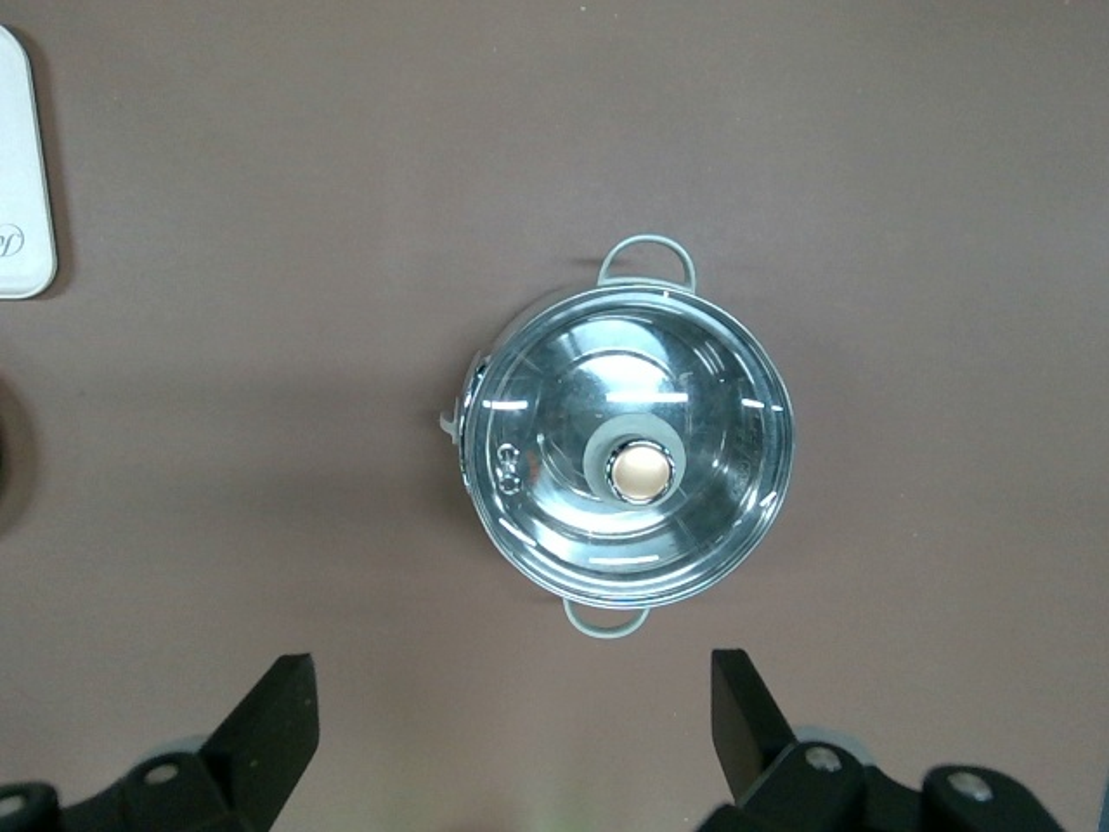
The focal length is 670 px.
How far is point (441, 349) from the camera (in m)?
0.602
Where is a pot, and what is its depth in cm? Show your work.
Location: (621, 423)
Opposite edges: (528, 309), (723, 577)
Size in pixels = √((723 - 528)² + (577 - 309)²) = 331 px
Actual size ≈ 24.7 cm
Distance = focal length × actual size / size in pixels = 670 × 24.7 / 331 = 50.0 cm
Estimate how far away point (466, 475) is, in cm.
49.4
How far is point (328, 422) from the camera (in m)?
0.609
